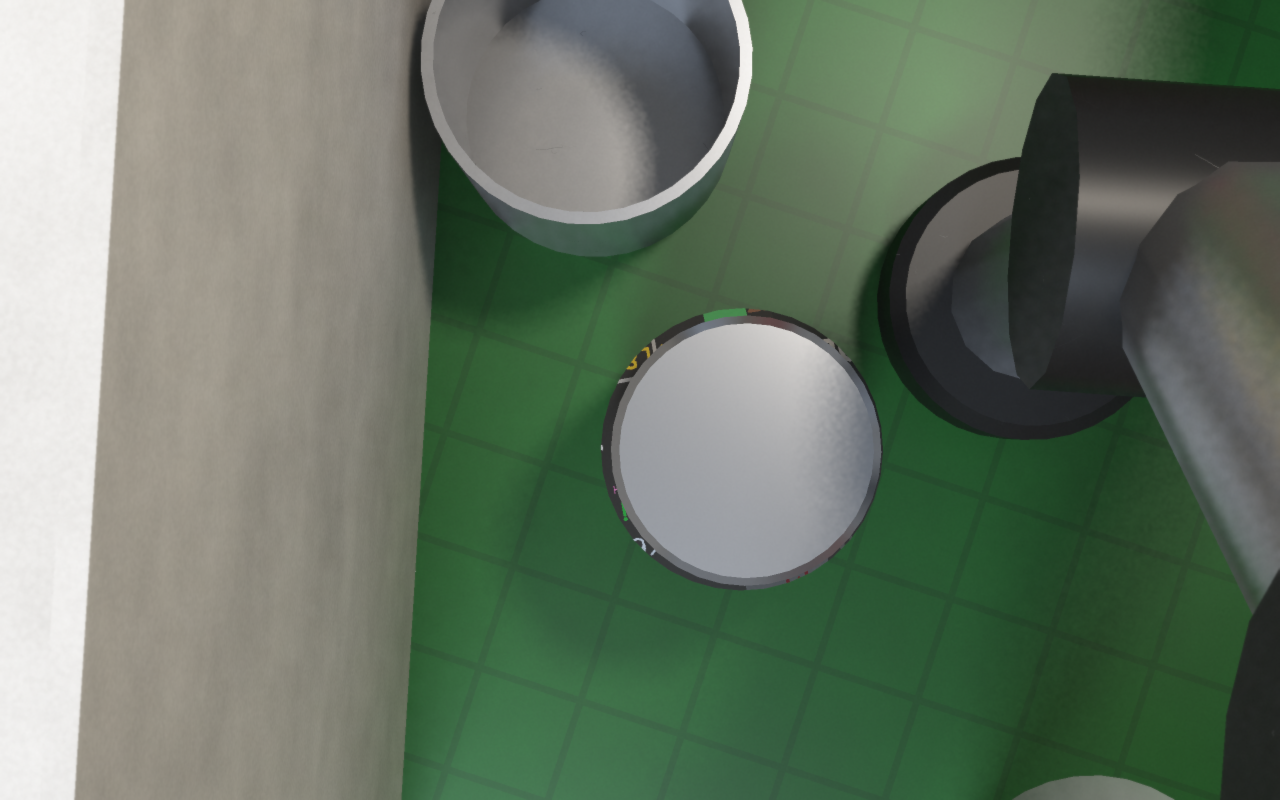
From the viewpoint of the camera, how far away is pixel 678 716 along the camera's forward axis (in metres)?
0.544

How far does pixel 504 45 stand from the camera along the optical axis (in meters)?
0.541

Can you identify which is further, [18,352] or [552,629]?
[552,629]

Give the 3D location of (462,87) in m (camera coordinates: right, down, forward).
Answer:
(-0.050, -0.089, 0.524)

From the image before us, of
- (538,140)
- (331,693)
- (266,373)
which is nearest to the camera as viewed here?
(266,373)

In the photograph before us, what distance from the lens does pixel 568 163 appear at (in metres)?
0.541

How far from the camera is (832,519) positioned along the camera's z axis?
0.438 meters

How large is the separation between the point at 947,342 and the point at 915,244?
28 millimetres

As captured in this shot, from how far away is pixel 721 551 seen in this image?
1.438 feet

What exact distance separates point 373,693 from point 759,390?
4.98 inches

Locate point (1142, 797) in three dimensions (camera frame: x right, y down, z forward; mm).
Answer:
(140, 111, 515)

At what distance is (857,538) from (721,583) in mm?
113

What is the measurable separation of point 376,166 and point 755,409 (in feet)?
0.344

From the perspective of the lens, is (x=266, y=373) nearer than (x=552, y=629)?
Yes

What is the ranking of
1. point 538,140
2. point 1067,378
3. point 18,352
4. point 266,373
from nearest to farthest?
point 18,352 < point 266,373 < point 1067,378 < point 538,140

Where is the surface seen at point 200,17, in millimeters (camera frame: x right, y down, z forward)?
(-60, -52, 253)

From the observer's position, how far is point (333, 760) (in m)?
0.410

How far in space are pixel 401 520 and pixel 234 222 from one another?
0.231 meters

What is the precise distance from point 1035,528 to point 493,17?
21.6cm

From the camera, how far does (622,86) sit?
21.31 inches

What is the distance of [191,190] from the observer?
25.4 cm

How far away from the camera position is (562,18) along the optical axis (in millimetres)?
541
